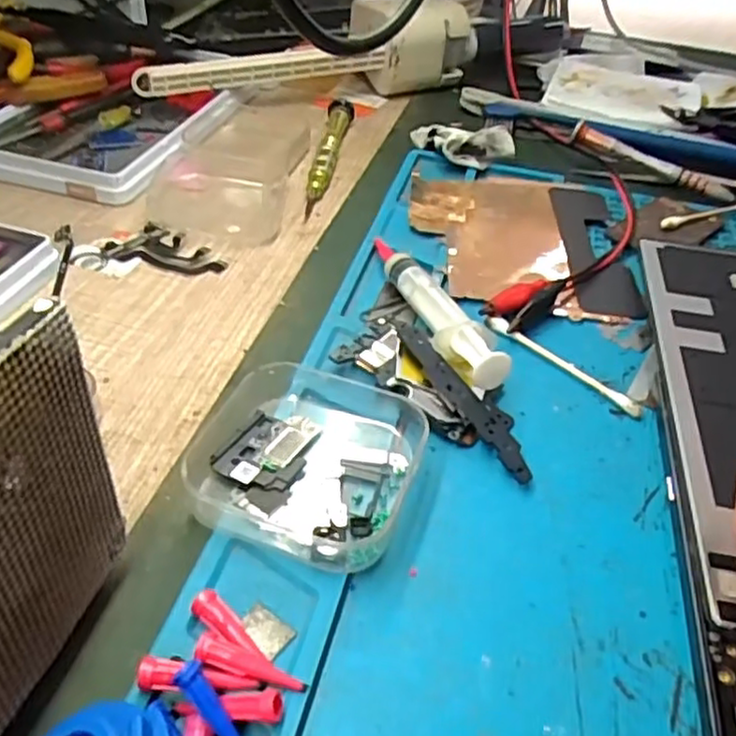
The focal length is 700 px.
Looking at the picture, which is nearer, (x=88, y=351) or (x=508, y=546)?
(x=508, y=546)

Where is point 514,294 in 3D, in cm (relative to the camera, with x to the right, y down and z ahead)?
(6.0, -3.0, 28.7)

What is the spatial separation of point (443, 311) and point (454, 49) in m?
0.280

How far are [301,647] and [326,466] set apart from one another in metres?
0.056

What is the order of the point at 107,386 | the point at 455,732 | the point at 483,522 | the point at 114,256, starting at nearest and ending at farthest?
the point at 455,732
the point at 483,522
the point at 107,386
the point at 114,256

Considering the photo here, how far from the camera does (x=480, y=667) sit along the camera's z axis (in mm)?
180

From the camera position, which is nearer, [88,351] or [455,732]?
[455,732]

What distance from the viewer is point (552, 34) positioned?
494 mm

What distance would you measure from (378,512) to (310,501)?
0.81 inches

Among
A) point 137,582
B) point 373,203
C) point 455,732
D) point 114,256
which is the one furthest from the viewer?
point 373,203

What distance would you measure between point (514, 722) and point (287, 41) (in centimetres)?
48.0

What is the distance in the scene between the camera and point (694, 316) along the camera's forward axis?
28.2 centimetres

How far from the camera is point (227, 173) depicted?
37.2cm

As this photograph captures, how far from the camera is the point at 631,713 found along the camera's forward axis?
0.174 meters

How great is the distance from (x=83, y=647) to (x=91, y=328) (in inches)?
5.33

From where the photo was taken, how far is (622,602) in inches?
7.78

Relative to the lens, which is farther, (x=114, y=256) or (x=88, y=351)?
(x=114, y=256)

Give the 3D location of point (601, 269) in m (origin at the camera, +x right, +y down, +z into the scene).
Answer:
(0.104, -0.044, 0.315)

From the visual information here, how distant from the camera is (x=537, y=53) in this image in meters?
0.501

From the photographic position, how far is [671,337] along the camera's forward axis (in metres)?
0.273

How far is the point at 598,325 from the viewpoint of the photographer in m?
0.291

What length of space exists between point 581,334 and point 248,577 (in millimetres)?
167

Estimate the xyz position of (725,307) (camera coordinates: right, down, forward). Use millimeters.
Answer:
(145, -25, 287)
